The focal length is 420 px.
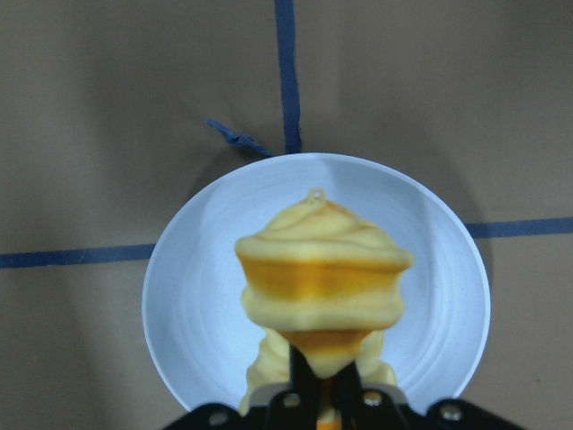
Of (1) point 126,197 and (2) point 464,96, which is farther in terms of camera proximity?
(1) point 126,197

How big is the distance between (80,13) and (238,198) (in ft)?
0.431

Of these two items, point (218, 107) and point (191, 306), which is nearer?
point (218, 107)

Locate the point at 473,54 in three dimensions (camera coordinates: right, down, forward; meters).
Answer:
(0.100, -0.086, 0.224)

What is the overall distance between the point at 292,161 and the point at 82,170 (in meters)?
0.130

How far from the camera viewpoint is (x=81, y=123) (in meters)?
0.244

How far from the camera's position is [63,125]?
24.5cm

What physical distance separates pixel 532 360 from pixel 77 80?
0.334m

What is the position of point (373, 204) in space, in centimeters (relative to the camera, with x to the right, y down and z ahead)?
(5.2, -0.6, 24.8)

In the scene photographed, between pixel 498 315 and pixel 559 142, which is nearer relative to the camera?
pixel 559 142

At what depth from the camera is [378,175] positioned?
22.6 cm

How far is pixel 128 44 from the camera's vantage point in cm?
23.0

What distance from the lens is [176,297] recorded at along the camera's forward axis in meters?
0.258

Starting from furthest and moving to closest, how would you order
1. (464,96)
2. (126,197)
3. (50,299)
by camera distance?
(50,299)
(126,197)
(464,96)

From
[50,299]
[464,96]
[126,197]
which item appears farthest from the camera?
[50,299]

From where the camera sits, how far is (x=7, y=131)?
247 mm

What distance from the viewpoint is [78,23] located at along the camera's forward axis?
228 millimetres

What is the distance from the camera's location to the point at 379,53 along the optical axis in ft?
0.742

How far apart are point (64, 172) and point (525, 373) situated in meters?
0.325

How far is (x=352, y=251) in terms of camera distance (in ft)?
0.444

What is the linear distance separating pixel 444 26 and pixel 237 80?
0.114m

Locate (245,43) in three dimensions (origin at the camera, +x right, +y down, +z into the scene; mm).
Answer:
(-22, -93, 228)
